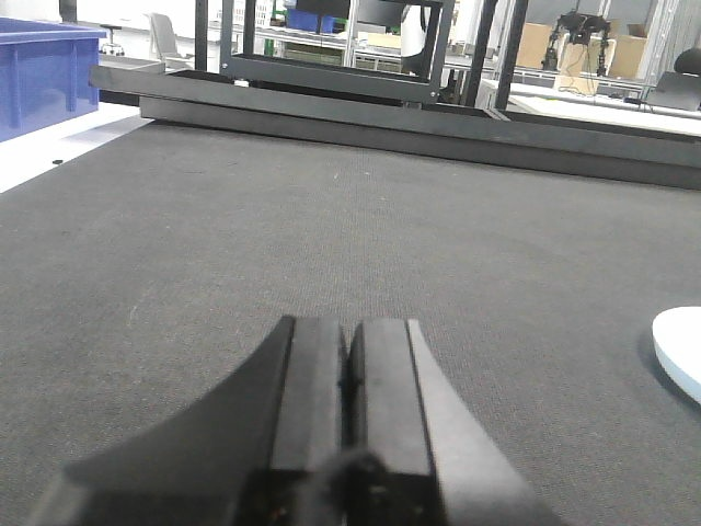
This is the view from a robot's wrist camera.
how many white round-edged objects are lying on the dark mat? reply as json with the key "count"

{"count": 1}

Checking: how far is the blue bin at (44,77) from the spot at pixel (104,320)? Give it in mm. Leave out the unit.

650

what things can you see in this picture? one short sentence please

a dark grey mat, part of a white round object, a blue bin, a grey metal frame, some cardboard boxes and an office chair in the background.

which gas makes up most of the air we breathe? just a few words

nitrogen, about 78%

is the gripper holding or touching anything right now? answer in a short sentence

no, it doesn't look like it's holding anything.

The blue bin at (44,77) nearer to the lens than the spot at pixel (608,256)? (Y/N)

N

